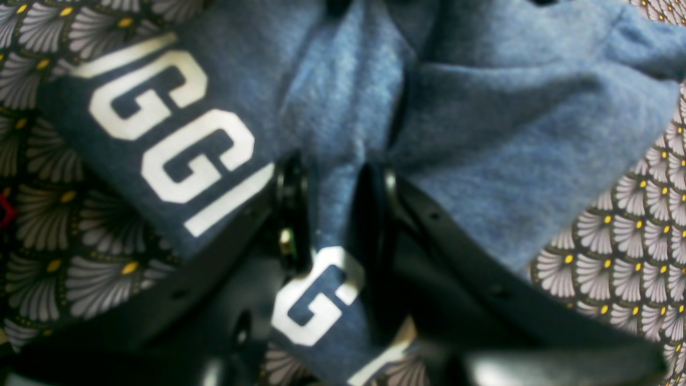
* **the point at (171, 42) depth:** 10.8 centimeters
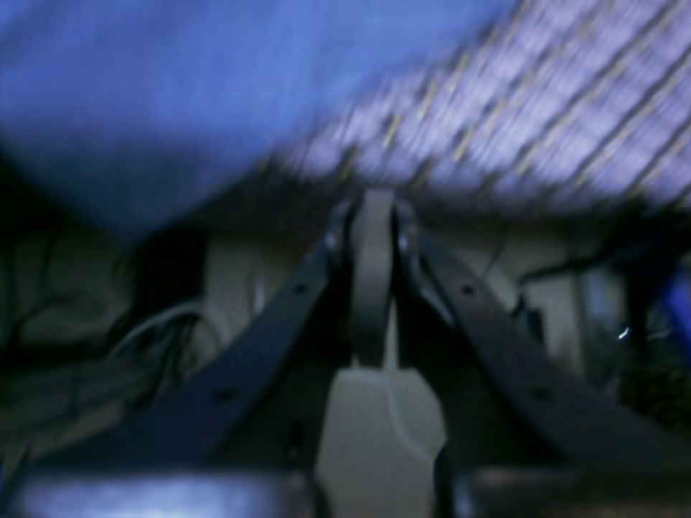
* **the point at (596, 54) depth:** 21.7 centimeters
